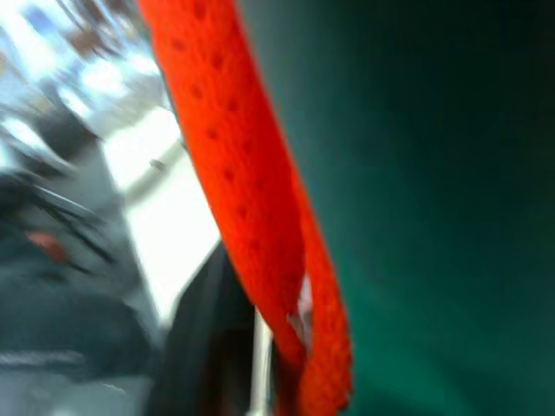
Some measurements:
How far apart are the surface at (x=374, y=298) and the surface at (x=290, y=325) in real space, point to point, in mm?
16

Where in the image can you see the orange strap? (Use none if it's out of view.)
(x=252, y=217)

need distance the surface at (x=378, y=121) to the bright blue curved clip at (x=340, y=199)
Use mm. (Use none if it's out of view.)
none

